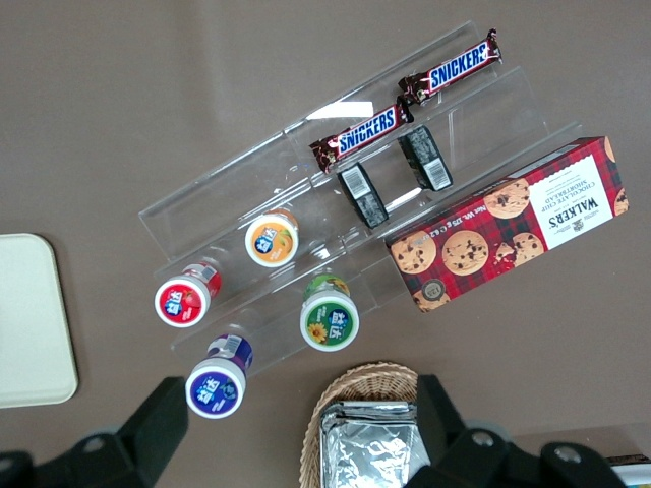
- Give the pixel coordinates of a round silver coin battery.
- Round silver coin battery not found
